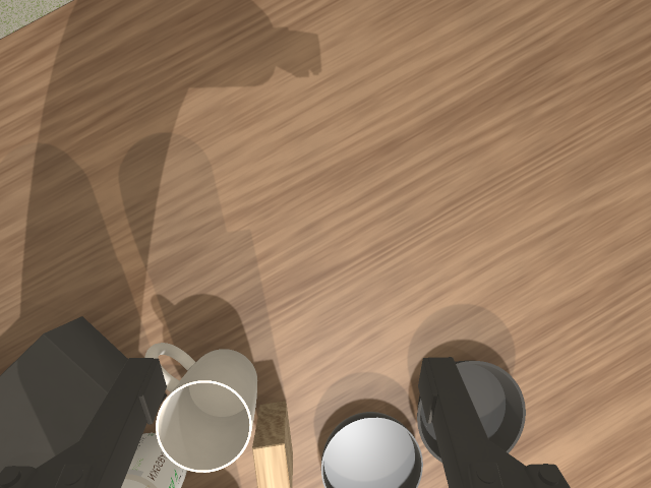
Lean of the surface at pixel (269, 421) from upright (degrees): 0
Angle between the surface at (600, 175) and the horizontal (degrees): 0
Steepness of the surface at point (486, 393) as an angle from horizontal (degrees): 0
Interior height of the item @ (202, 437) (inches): 3.2
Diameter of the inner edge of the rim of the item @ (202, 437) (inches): 2.6
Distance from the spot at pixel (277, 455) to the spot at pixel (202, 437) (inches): 2.9
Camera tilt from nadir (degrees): 5
